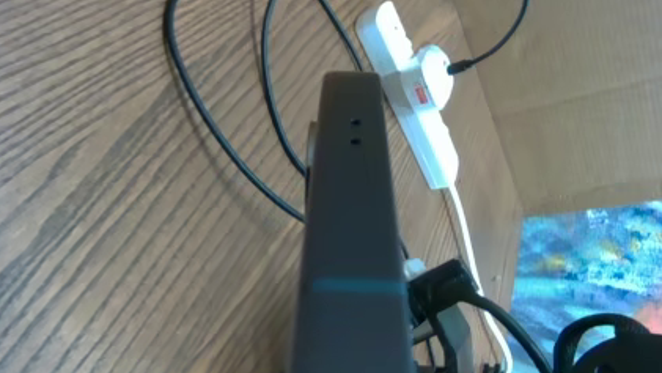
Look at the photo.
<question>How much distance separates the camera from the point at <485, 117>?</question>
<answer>0.840 meters</answer>
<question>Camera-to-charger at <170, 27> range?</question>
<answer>0.287 meters</answer>
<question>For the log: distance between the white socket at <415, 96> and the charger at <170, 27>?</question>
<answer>0.270 meters</answer>
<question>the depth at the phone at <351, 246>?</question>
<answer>0.082 meters</answer>
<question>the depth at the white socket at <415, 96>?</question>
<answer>0.497 meters</answer>
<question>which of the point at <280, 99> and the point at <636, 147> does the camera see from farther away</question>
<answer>The point at <636, 147></answer>
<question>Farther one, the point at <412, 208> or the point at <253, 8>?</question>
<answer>The point at <412, 208></answer>
